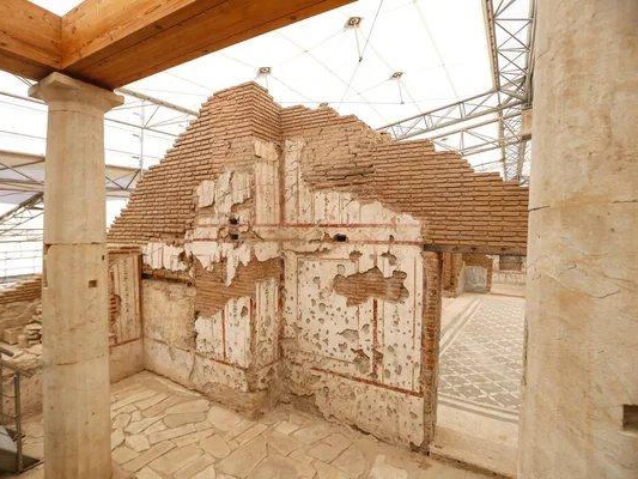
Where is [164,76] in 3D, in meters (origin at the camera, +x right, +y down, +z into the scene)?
(-3.77, -3.98, 7.57)

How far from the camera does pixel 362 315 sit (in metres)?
4.36

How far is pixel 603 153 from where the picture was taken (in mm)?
1072

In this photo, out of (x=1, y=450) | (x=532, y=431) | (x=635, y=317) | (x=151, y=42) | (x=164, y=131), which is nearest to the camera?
(x=635, y=317)

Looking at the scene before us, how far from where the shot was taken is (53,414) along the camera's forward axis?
265 centimetres

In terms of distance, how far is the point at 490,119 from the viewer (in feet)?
36.4

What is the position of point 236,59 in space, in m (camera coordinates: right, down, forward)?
(-1.88, -4.08, 7.12)

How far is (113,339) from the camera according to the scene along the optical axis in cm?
530

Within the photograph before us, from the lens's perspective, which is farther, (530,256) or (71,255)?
(71,255)

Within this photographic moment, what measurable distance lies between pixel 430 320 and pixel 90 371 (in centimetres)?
359

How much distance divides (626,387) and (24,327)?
7.40 metres

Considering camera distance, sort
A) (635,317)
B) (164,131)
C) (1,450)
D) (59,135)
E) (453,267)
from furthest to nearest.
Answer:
(453,267) > (164,131) > (1,450) > (59,135) > (635,317)

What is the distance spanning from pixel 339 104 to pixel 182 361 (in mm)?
8129

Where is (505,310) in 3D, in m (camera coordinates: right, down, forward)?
(6.73, 2.58, 11.77)

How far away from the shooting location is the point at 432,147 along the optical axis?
403 centimetres

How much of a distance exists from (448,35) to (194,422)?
823cm

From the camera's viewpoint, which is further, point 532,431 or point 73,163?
point 73,163

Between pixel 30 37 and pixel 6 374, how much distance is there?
4268 millimetres

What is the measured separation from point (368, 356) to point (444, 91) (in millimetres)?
8136

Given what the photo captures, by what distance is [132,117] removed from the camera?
992 centimetres

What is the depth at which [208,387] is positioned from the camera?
4951 millimetres

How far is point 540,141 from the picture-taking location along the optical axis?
126cm

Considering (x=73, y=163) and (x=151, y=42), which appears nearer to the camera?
(x=151, y=42)
